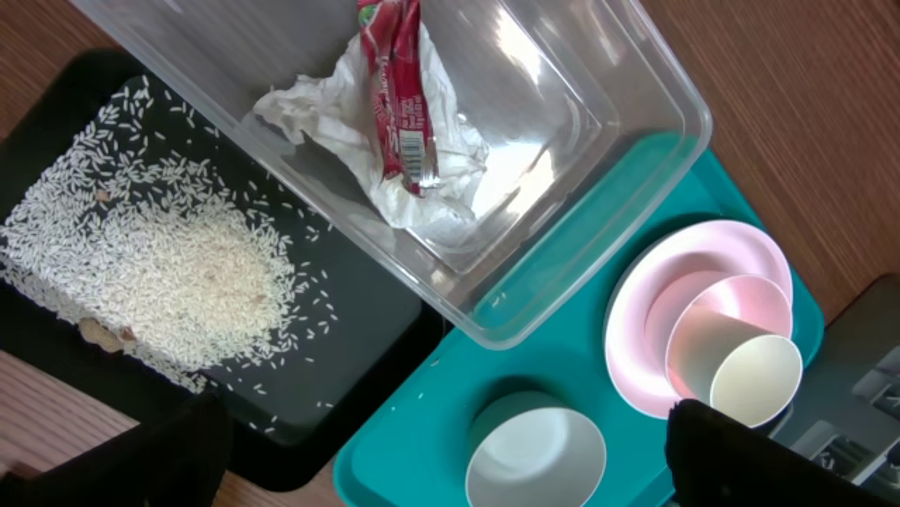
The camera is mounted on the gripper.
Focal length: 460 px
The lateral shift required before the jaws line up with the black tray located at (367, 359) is 3in to the left.
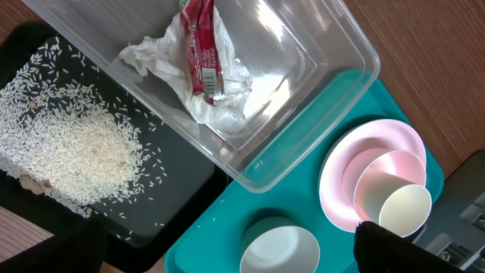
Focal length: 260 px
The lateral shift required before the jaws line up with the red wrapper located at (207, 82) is 1in to the left.
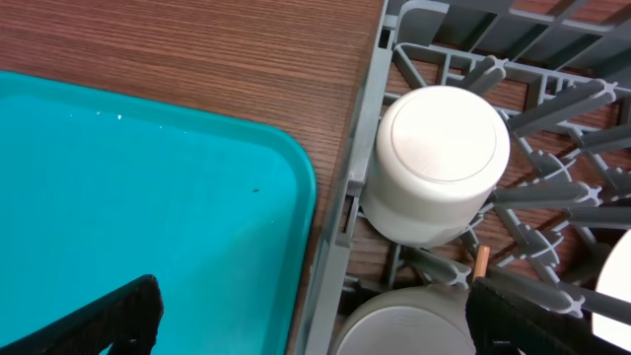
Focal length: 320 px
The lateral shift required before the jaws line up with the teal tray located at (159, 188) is 5in to the left.
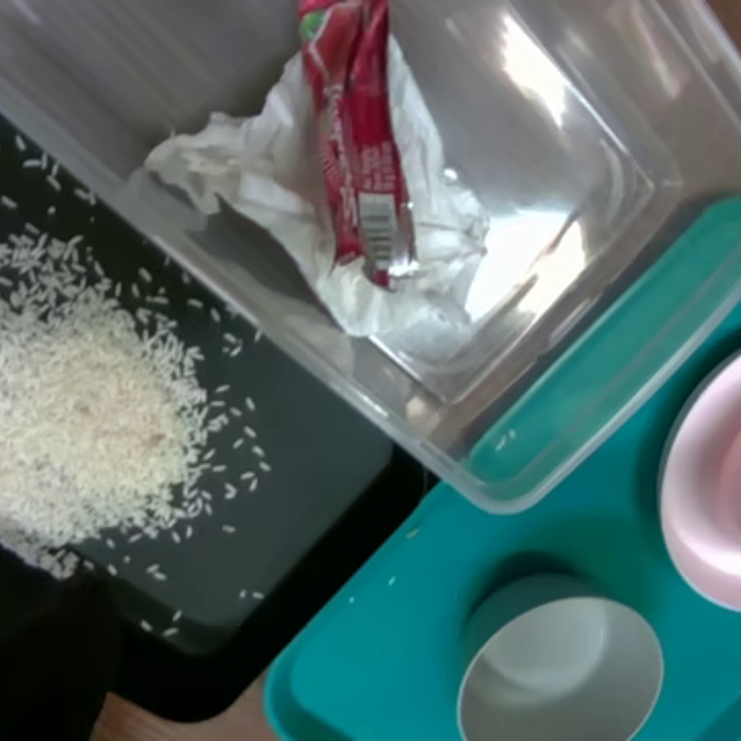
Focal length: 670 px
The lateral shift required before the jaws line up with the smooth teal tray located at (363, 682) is 2in to the left.
